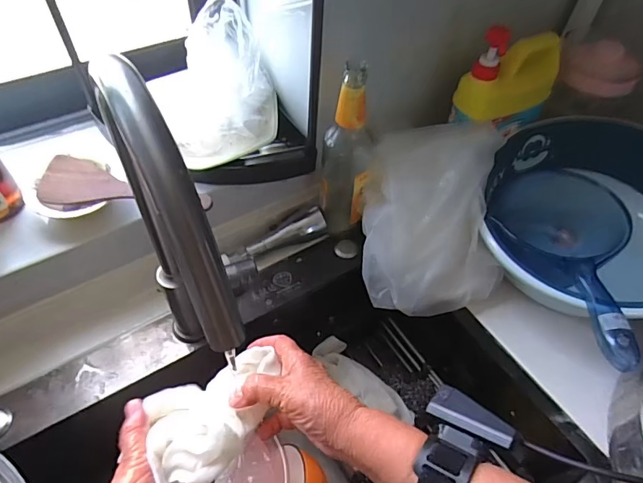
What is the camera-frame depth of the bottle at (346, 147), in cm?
58.0
